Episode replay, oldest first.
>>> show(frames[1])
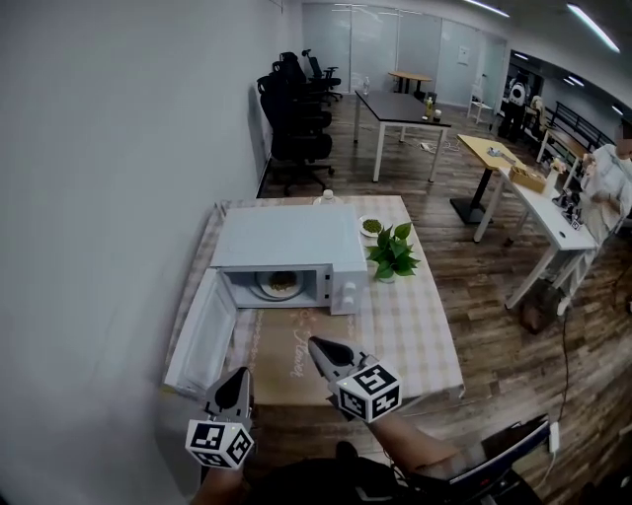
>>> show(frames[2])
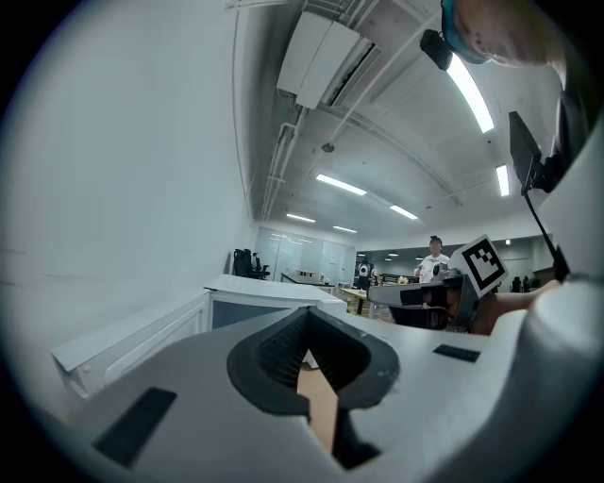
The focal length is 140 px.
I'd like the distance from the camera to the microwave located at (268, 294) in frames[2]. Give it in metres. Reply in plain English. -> From where the picture was taken, the microwave located at (268, 294) in frames[2] is about 0.41m away.
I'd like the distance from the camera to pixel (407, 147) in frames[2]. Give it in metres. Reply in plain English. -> Seen from the camera, pixel (407, 147) in frames[2] lies at a depth of 2.04m.
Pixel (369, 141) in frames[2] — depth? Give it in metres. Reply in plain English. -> The camera is separated from pixel (369, 141) in frames[2] by 2.42m.
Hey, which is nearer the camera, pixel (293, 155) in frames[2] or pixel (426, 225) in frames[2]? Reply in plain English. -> Of pixel (293, 155) in frames[2] and pixel (426, 225) in frames[2], the shallower in depth is pixel (293, 155) in frames[2].
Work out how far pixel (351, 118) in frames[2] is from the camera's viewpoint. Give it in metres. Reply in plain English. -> The distance from the camera to pixel (351, 118) in frames[2] is 1.76m.
